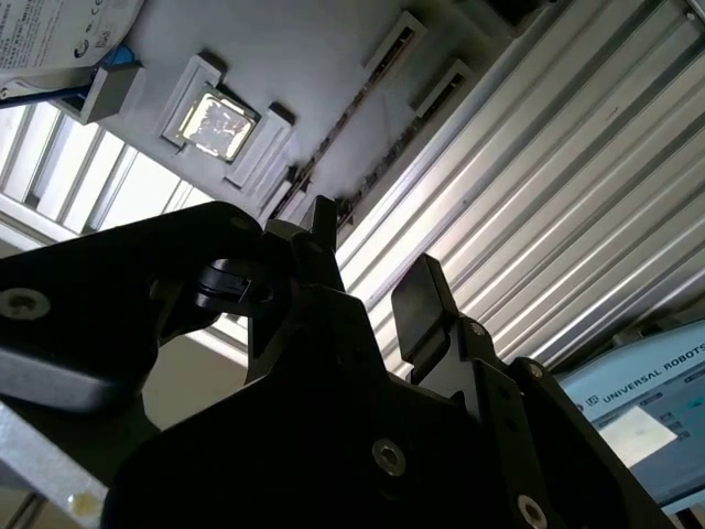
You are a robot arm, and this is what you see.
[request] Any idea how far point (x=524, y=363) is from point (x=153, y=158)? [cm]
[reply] 24.8
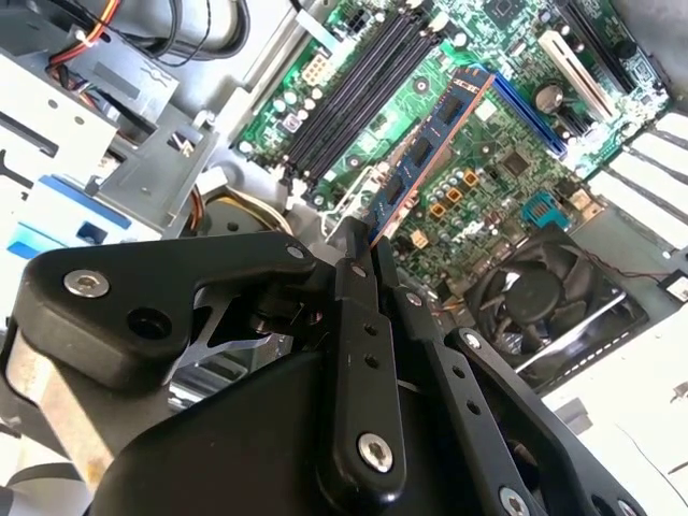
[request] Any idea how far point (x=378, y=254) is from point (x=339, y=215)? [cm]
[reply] 21.1
